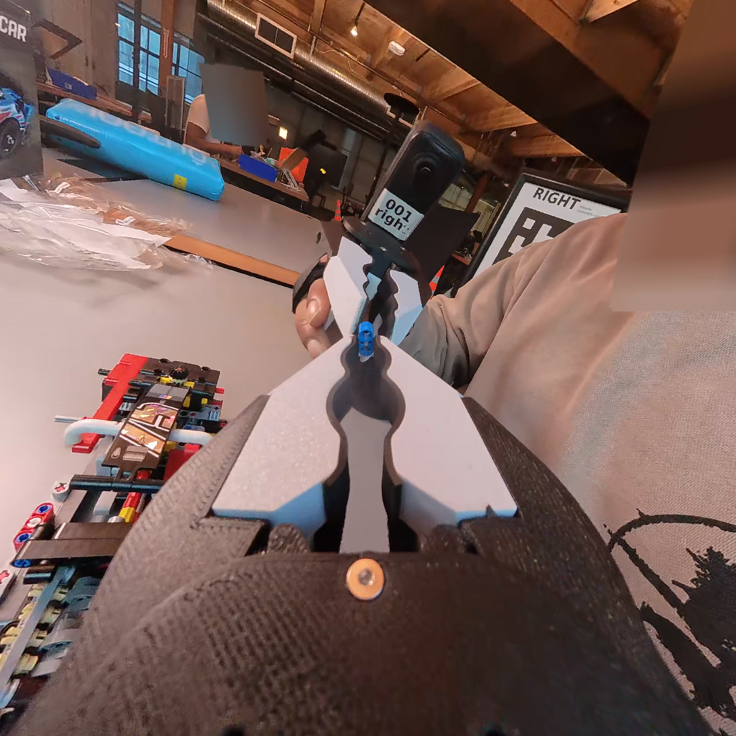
Tell me the distance between the camera and the table at (x=119, y=318).
(a) 25 cm
(b) 37 cm
(c) 83 cm
(d) 55 cm
Answer: (b)
Let me know whether the spot at (x=425, y=240) is farther from the camera than 99 cm.
(a) No
(b) Yes
Answer: (b)
For this image, is the half-built car at (x=147, y=434) less than 25 cm away from the camera?
(a) Yes
(b) No
Answer: (a)
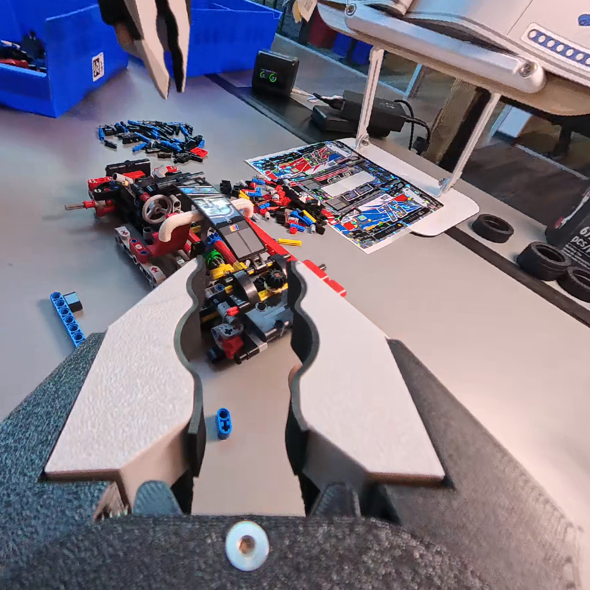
Tell me the distance between the camera and the small blue connector at (x=223, y=422).
(a) 12 cm
(b) 7 cm
(c) 20 cm
Answer: (c)
Let me know whether the spot at (x=319, y=55) is farther from the camera than 200 cm.
(a) Yes
(b) No
Answer: (a)
For this image, is the spot at (x=279, y=90) less than 40 cm away from the camera?
(a) No
(b) Yes
Answer: (a)
